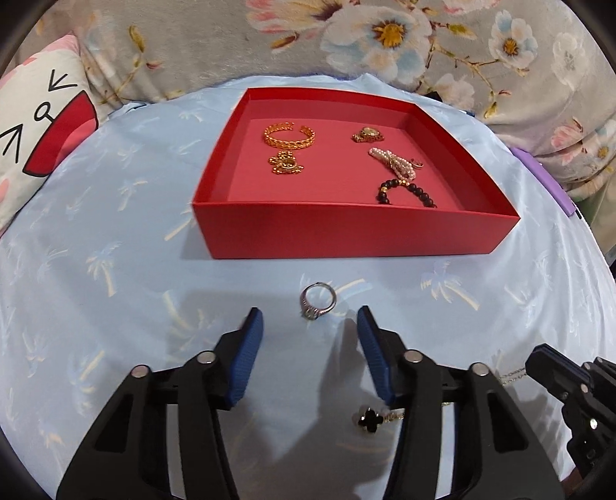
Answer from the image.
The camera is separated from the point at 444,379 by 0.065 metres.
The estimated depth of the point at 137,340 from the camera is 0.107 metres.
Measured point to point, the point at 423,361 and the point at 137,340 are 0.148 metres apart.
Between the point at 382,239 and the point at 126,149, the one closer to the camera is the point at 382,239.
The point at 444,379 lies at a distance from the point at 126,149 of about 0.378 metres.
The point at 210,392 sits 0.061 metres from the camera.
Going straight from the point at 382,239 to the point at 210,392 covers 0.126 metres.
